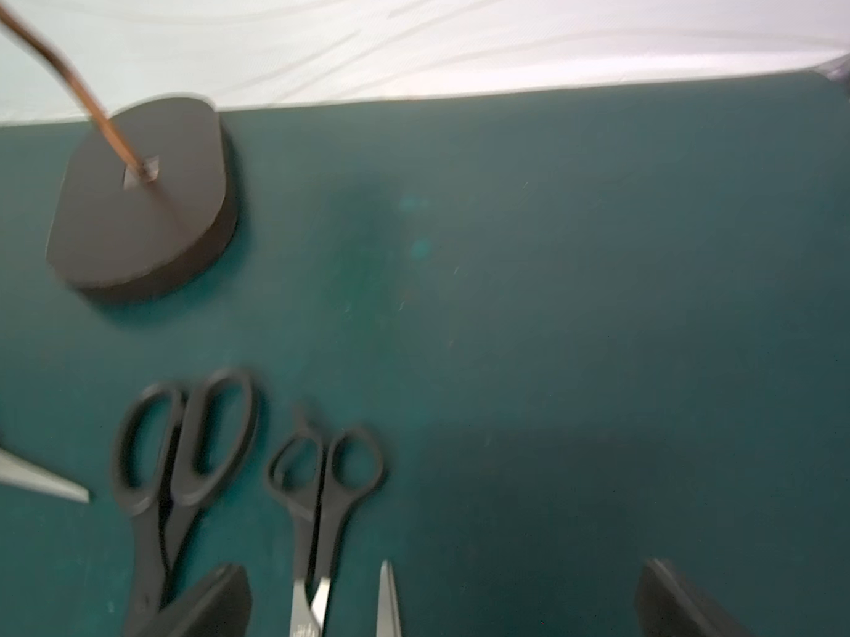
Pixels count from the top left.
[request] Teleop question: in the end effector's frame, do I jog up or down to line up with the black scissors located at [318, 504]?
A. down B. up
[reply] A
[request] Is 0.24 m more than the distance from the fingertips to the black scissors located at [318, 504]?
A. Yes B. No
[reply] A
